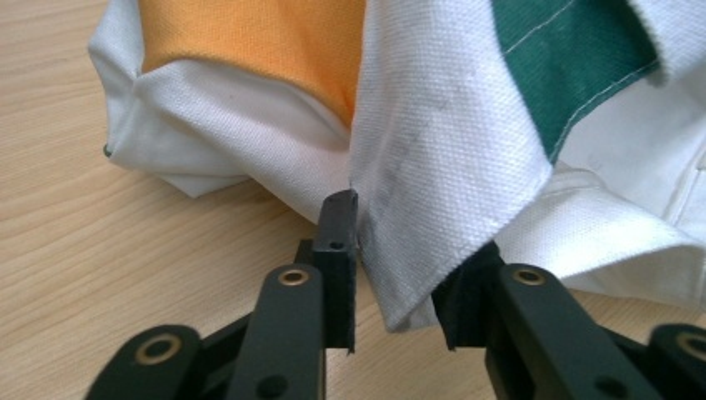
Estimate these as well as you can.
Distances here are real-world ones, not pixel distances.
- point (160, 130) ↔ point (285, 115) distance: 6.8 cm
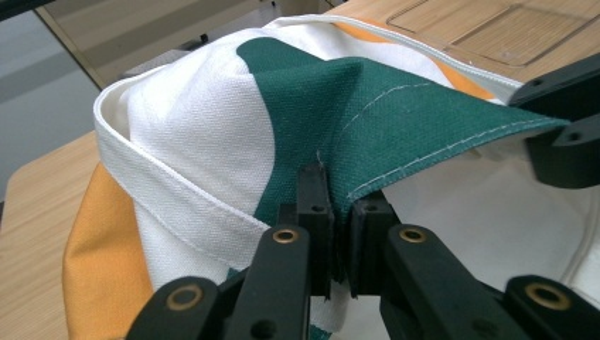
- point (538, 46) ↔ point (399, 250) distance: 44.9 cm
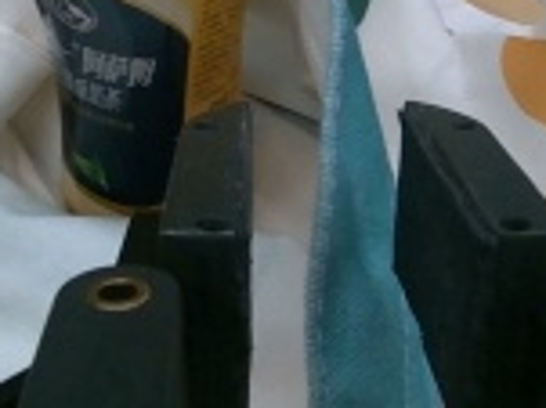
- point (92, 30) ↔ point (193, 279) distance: 11.5 cm
